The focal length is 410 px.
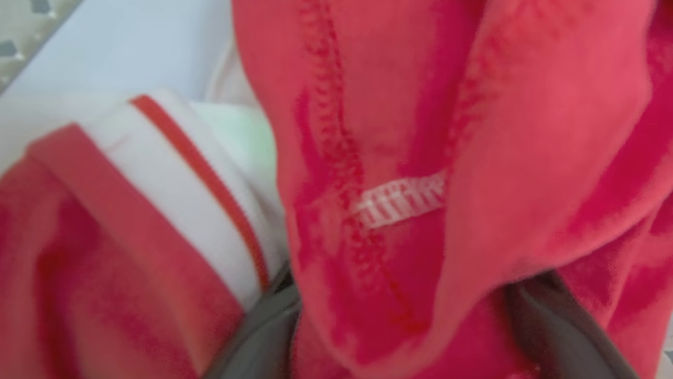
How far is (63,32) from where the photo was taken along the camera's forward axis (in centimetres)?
10.6

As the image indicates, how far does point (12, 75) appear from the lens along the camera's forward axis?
0.102 m

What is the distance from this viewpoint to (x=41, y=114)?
0.343ft

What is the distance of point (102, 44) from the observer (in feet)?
0.356

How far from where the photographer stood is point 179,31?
0.371 feet

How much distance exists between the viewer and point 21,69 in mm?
102

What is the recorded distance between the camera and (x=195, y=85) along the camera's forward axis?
11.5 cm

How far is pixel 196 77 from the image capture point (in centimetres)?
11.5

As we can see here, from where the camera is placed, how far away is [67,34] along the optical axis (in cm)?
10.6
